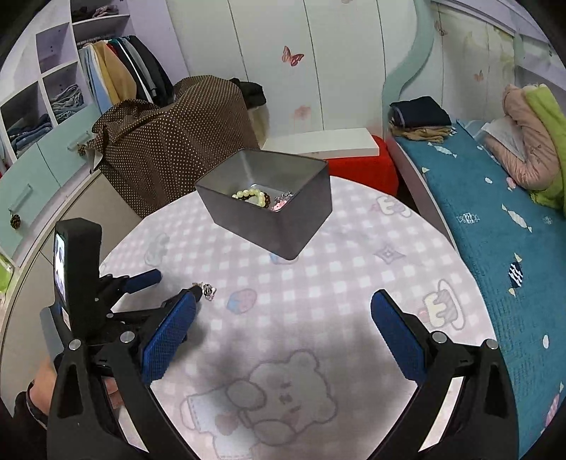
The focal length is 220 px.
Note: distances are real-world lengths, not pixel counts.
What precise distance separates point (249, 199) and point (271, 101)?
109.7cm

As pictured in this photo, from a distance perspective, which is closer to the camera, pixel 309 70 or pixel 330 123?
pixel 309 70

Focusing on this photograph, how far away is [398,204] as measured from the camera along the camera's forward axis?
9.83 inches

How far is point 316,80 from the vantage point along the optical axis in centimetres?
100.6

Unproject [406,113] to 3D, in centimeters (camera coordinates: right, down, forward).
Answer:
(61.3, -58.3, 84.0)

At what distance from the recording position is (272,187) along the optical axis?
12.60 inches

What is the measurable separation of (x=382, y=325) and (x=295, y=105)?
1306mm

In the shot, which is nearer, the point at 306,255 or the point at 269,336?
the point at 269,336

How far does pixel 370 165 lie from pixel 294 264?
947 millimetres

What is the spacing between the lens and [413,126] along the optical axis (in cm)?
85.3

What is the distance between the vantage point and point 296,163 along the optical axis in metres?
0.254

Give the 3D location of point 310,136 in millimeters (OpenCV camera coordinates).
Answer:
(165, -549, 1189)

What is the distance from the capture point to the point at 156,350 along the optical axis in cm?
6.3

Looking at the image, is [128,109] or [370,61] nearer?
[128,109]

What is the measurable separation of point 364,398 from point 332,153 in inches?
41.53

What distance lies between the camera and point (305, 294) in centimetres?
19.7

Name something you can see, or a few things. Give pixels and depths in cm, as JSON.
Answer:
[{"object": "grey tin", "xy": [304, 216], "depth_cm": 21.6}]

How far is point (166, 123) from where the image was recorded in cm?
52.4
